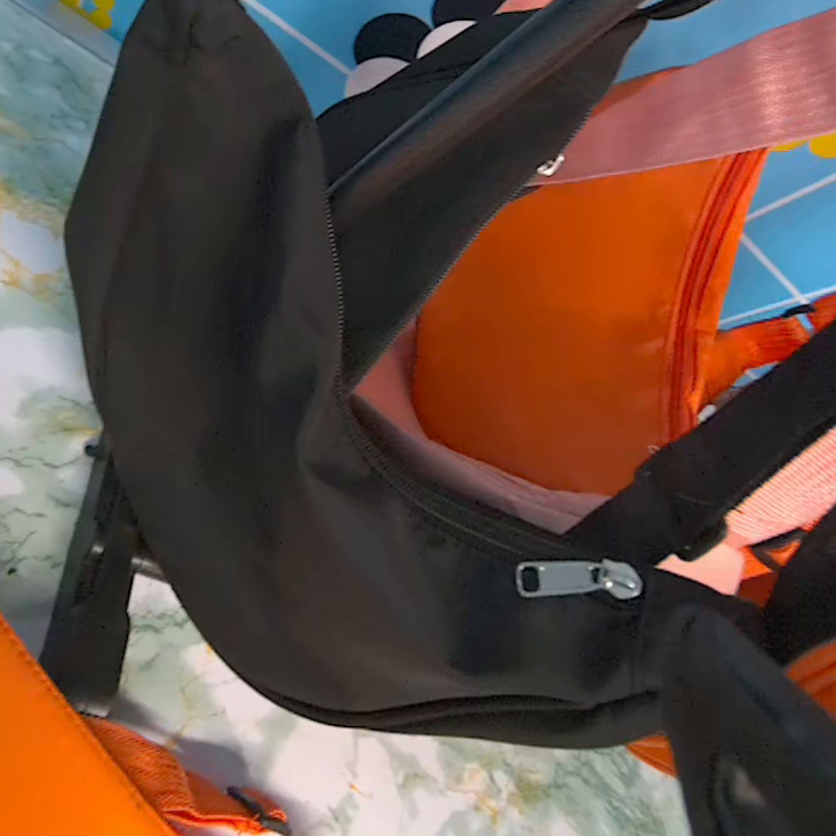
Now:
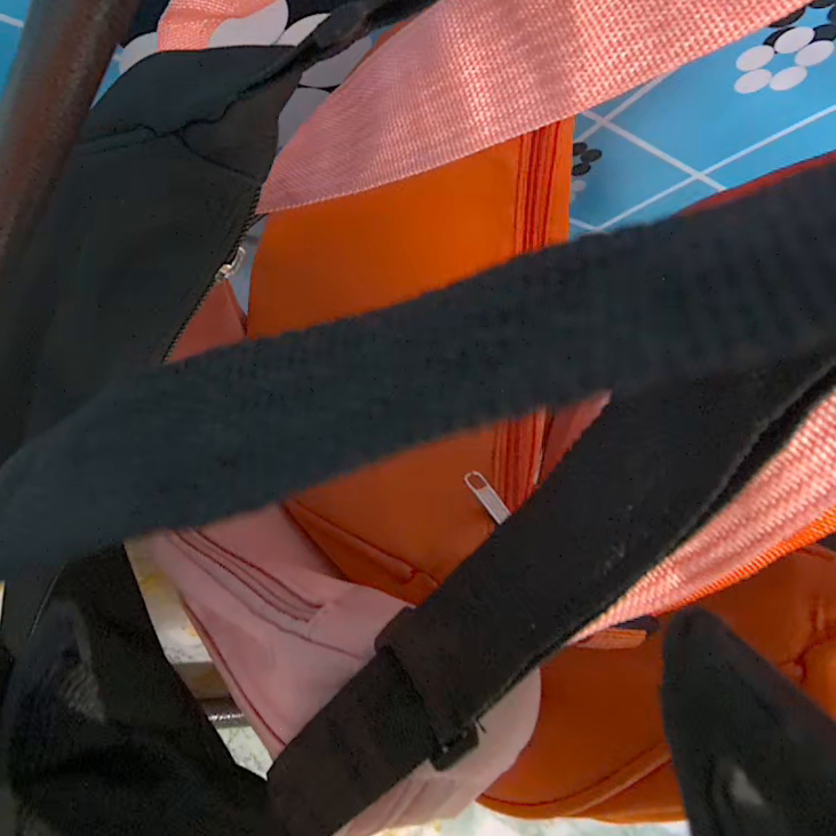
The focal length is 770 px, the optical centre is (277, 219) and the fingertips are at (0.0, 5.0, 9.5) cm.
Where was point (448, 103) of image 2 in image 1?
[745, 109]
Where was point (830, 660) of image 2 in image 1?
out of view
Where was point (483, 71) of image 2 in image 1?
[781, 89]
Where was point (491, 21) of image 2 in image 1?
[799, 52]
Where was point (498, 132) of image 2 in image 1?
[784, 134]
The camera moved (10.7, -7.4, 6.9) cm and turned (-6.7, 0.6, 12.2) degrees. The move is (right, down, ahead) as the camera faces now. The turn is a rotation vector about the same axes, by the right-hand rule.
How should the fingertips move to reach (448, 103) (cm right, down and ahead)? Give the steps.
In image 1: (745, 109)
Lens distortion: small
Without the rotation = (745, 109) rotated by (6.7, -0.6, -12.2) degrees = (704, -83)
Shift in x = 704 - 448 = 256 px
Pixels from centre = 704 - 277 = 427 px
Depth = (focal length · move right - pixels from centre · move ahead) / shift = (770 · 10.7 - 427 · 6.9) / 256 = (8239 - 2946.3) / 256 = 5292.7 / 256 = 20.7 cm
Right of the camera ≈ 4.6 cm
Down from the camera ≈ -2.9 cm
From the fingertips = (right, down, depth) - fingertips = (4.6, -2.9, 20.7) - (0.0, 5.0, 9.5) = (4.6, -7.9, 11.2) cm
If I closed now, would that point be between the fingertips? no
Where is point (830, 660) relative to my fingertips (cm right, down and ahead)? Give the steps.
In image 1: out of view, so can't triangulate
Depth ≈ 22.1 cm
Right of the camera ≈ 15.8 cm
Down from the camera ≈ 11.9 cm
From the fingertips = (right, down, depth) - fingertips = (15.8, 11.9, 22.1) - (0.0, 5.0, 9.5) = (15.8, 6.9, 12.6) cm
If I closed now, would that point be between the fingertips? no
